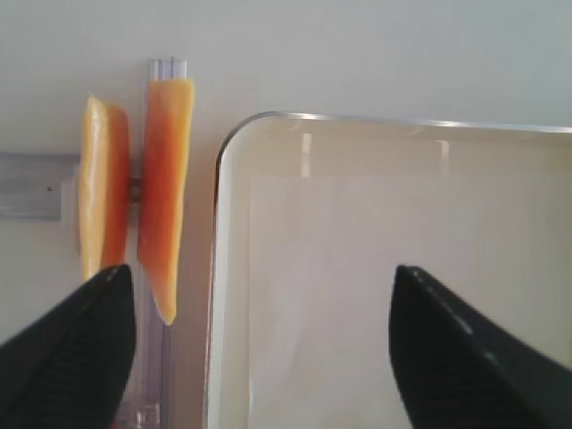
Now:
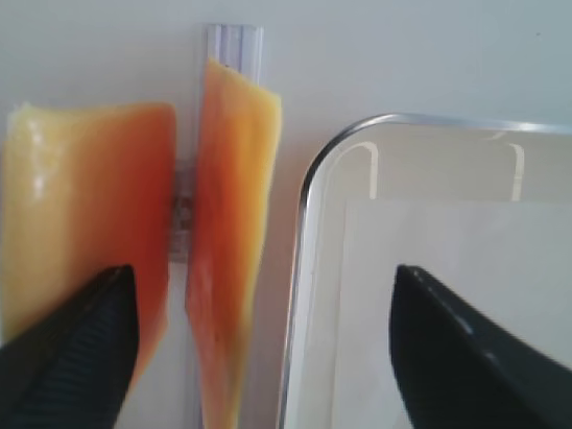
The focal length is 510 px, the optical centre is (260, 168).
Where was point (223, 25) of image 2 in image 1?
[160, 60]
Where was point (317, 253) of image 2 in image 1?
[231, 215]
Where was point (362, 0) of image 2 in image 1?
[249, 43]
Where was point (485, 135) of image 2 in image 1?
[335, 129]
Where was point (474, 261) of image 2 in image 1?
[337, 216]
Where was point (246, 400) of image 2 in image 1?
[184, 333]
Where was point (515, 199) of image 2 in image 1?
[358, 172]
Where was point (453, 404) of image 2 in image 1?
on the gripper
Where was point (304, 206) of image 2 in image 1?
[219, 181]
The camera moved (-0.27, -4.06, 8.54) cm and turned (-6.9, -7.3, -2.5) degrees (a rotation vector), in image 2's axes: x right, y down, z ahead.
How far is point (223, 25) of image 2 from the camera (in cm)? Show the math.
Same point in image 1: (160, 60)
Lens distortion: small
With the camera's turn undone = (160, 60) rotated by (6.9, 7.3, 2.5) degrees = (230, -7)
Parallax in y = -7 - 25 = -32 px
Pixels from centre = -7 - 168 = -175 px
Depth = (focal length * move down - pixels from centre * move ahead) / parallax = (510 * (-4.06) - (-175) * 8.54) / (-32) = (-2070.6 - (-1494.5)) / (-32) = -576.1 / (-32) = 18.0 cm
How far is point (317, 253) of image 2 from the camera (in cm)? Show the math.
Same point in image 1: (231, 215)
Lens distortion: small
With the camera's turn undone = (231, 215) rotated by (6.9, 7.3, 2.5) degrees = (295, 154)
Parallax in y = 154 - 253 = -99 px
Pixels from centre = 154 - 168 = -14 px
Depth = (focal length * move down - pixels from centre * move ahead) / parallax = (510 * (-4.06) - (-14) * 8.54) / (-99) = (-2070.6 - (-119.56)) / (-99) = -1951.04 / (-99) = 19.7 cm
